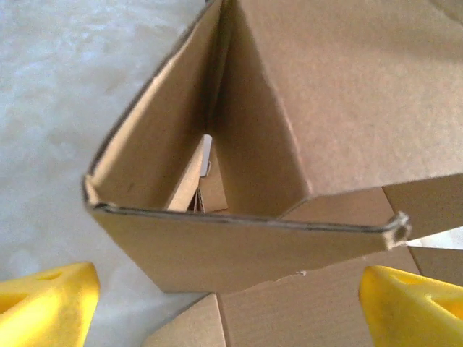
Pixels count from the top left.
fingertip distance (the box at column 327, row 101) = 0.067 meters
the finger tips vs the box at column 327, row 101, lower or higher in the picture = lower
